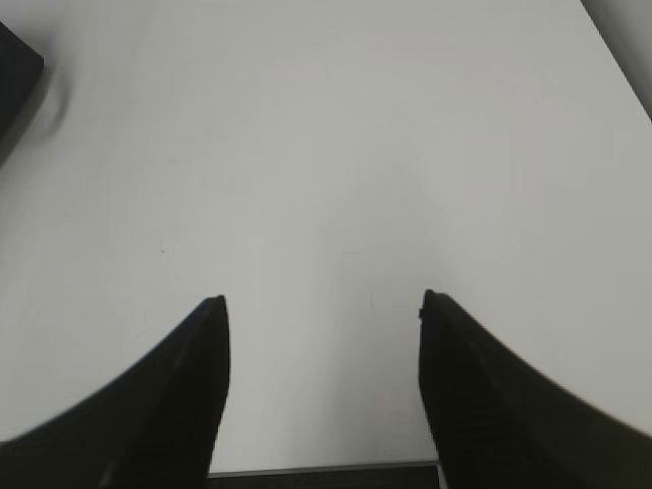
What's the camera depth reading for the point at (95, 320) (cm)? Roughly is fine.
The point at (95, 320) has a depth from the camera of 37cm.
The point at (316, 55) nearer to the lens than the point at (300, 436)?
No.
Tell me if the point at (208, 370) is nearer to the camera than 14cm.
Yes.
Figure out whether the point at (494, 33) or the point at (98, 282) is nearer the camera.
Comparing the point at (98, 282) and the point at (494, 33), the smaller distance from the camera belongs to the point at (98, 282).
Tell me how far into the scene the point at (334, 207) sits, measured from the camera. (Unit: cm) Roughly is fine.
The camera depth at the point at (334, 207) is 42cm.
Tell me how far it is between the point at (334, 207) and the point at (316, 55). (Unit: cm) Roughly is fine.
The estimated distance from the point at (316, 55) to the point at (334, 207) is 20cm.
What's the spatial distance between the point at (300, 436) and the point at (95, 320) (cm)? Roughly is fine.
The 3D distance between the point at (300, 436) and the point at (95, 320) comes to 18cm.
